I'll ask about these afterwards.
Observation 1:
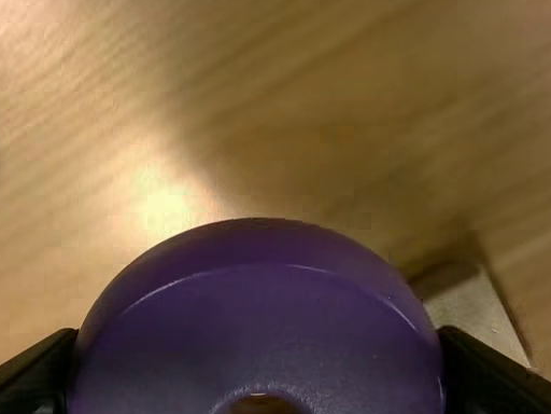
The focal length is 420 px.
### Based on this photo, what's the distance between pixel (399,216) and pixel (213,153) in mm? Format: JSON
{"estimate_mm": 84}

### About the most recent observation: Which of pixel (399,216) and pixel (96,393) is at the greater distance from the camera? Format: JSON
{"estimate": "pixel (399,216)"}

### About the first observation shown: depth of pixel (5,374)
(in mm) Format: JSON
{"estimate_mm": 65}

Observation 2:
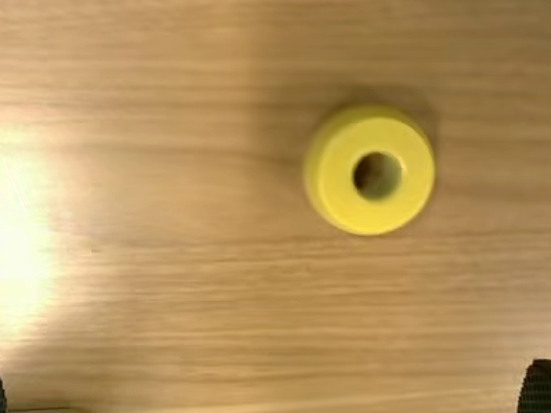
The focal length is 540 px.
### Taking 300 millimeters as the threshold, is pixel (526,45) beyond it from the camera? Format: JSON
{"estimate": false}

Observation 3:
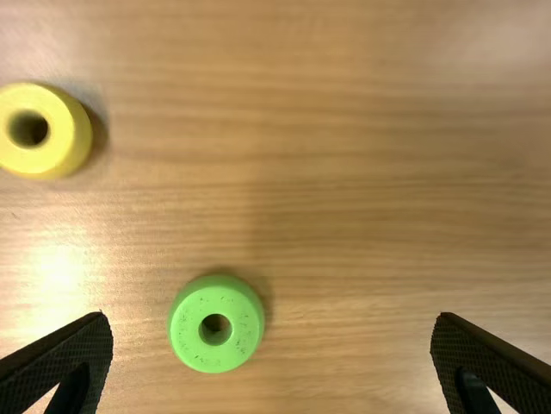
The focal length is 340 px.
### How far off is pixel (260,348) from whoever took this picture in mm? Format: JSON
{"estimate_mm": 203}

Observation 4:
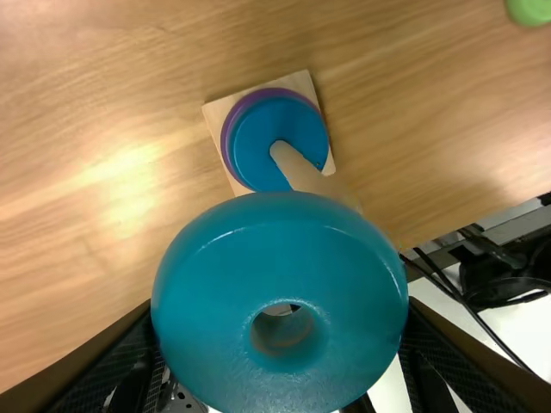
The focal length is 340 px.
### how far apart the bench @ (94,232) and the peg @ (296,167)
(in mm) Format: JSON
{"estimate_mm": 198}

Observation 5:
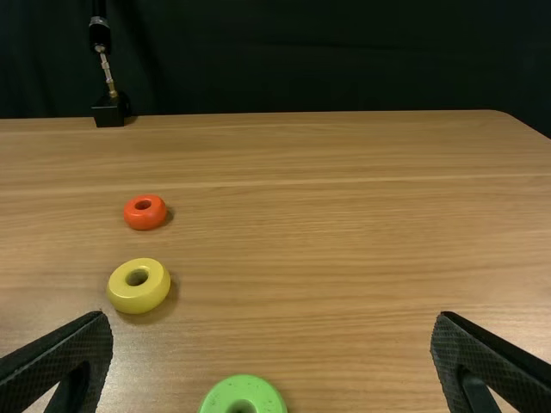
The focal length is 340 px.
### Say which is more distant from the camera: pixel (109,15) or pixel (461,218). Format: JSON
{"estimate": "pixel (109,15)"}

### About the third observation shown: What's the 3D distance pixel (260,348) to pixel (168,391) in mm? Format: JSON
{"estimate_mm": 59}

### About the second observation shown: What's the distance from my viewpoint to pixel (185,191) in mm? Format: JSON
{"estimate_mm": 212}

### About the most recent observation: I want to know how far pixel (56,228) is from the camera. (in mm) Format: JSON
{"estimate_mm": 349}

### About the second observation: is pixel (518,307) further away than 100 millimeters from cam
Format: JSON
{"estimate": true}

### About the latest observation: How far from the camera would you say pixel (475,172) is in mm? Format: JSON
{"estimate_mm": 435}

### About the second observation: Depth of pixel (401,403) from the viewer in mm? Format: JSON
{"estimate_mm": 248}

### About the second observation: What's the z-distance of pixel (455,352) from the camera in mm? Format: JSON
{"estimate_mm": 243}

